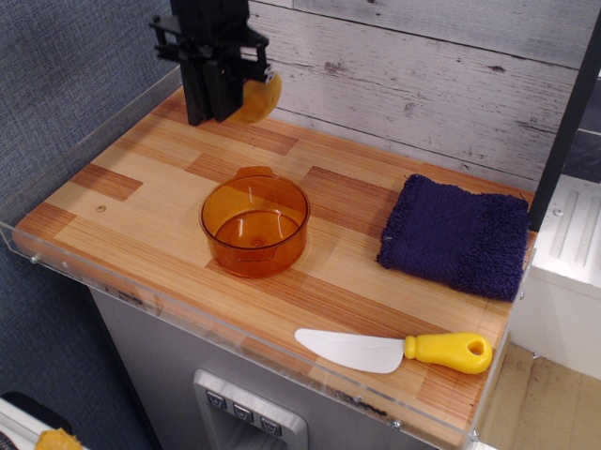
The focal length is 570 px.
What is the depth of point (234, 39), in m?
0.381
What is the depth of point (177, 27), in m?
0.405
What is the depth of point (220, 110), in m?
0.422
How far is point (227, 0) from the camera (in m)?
0.388
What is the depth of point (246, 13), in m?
0.409
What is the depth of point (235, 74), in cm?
40.2
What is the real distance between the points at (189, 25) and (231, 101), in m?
0.065
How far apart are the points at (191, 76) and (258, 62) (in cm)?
5.8
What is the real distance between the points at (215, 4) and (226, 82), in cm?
5.3
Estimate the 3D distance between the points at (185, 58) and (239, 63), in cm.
4.2
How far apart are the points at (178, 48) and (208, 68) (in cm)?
4.0
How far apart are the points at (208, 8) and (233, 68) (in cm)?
4.3
